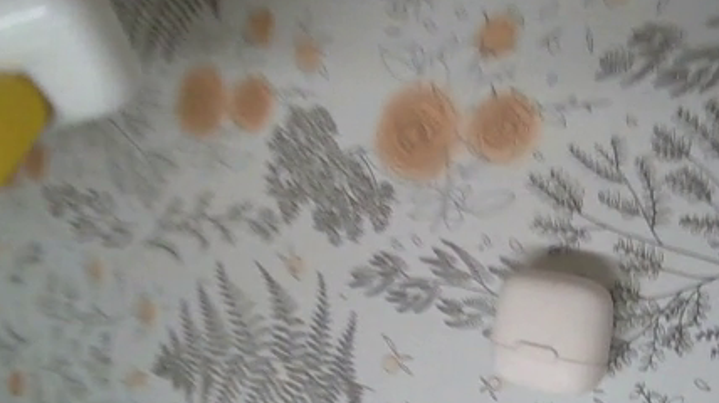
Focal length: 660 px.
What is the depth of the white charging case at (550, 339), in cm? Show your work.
Physical span ≈ 4.4 cm
Edges: (542, 391), (561, 273)
Span in the image = √((561 − 542)² + (391 − 273)²) = 120 px
Depth = focal length × physical span ÷ span in the image = 660 × 4.4 ÷ 120 = 24.2 cm
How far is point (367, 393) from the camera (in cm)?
31.0
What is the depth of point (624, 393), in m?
0.246
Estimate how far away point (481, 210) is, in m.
0.276
